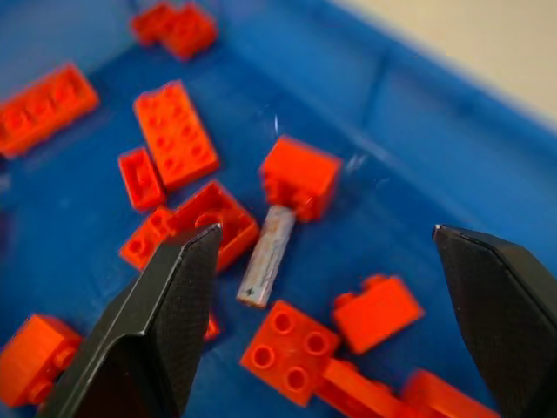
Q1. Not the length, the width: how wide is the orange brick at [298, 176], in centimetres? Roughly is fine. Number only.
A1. 4

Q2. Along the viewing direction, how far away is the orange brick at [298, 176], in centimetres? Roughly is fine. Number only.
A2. 15

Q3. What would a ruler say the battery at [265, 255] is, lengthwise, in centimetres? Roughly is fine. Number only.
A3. 5

